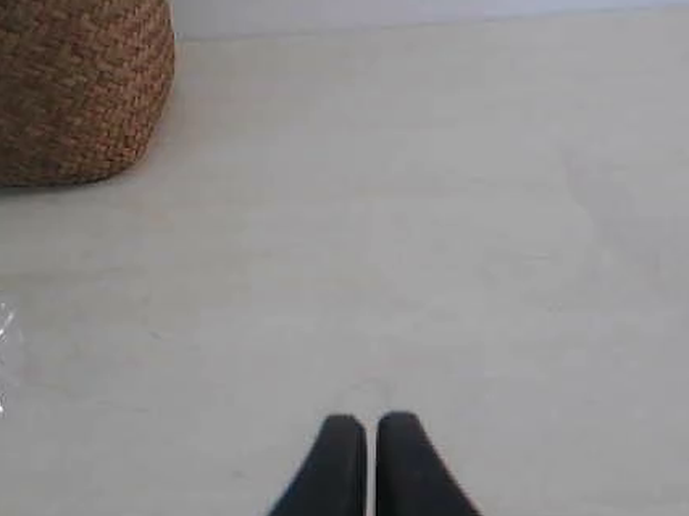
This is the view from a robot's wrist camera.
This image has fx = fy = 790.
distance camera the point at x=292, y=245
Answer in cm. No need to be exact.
Depth: 43 cm.
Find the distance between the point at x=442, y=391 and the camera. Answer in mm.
334 mm or so.
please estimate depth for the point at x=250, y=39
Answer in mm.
665 mm.
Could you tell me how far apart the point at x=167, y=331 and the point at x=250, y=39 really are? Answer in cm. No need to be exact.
Estimated: 36 cm.
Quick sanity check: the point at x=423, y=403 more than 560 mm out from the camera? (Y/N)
N.
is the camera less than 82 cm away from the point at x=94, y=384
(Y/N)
Y.
